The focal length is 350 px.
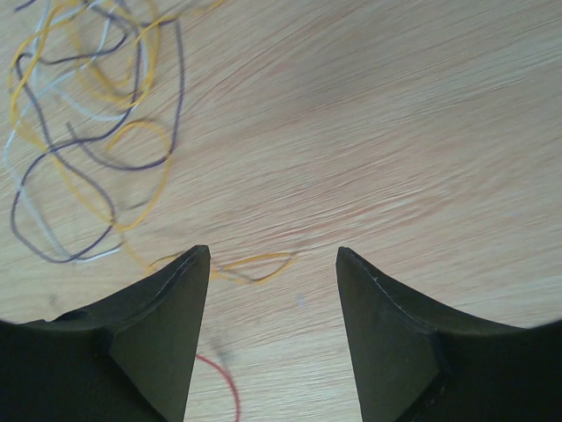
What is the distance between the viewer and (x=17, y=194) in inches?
11.70

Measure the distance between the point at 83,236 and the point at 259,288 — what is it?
156 mm

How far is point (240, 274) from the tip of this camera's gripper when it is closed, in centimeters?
10.6

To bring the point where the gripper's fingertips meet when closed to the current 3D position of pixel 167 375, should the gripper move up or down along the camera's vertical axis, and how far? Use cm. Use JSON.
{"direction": "down", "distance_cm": 2.8}

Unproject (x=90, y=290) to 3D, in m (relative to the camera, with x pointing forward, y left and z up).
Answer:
(0.286, 0.162, -0.065)

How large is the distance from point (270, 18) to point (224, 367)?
25.0 centimetres

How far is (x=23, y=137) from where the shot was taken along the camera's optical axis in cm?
28.9

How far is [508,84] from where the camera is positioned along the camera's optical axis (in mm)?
192

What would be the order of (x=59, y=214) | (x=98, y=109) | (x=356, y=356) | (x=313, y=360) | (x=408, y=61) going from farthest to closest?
(x=59, y=214), (x=98, y=109), (x=313, y=360), (x=408, y=61), (x=356, y=356)

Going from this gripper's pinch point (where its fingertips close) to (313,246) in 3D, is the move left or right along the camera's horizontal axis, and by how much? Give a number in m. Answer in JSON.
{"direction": "right", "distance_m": 0.026}

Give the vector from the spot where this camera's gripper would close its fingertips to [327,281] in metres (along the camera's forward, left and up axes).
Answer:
(0.083, -0.036, -0.028)

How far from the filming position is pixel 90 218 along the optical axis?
0.914 feet

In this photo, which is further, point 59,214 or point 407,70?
point 59,214

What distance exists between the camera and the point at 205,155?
9.69 inches

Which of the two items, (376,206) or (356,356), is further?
(376,206)

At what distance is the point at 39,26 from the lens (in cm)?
27.3

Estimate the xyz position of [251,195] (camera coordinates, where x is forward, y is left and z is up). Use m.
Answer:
(0.240, 0.022, 0.012)

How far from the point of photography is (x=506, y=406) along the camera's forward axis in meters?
0.043

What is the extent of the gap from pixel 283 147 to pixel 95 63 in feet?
0.540

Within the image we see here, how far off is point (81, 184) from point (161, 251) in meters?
0.089

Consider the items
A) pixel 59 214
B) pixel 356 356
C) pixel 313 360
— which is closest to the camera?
pixel 356 356

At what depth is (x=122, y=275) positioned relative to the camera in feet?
0.906

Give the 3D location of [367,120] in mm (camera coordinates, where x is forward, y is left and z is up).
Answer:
(214, -52, 57)

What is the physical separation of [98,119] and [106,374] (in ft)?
0.831

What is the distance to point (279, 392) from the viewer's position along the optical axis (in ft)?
0.818

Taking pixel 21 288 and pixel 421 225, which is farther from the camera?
pixel 21 288

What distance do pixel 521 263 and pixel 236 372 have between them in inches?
8.03
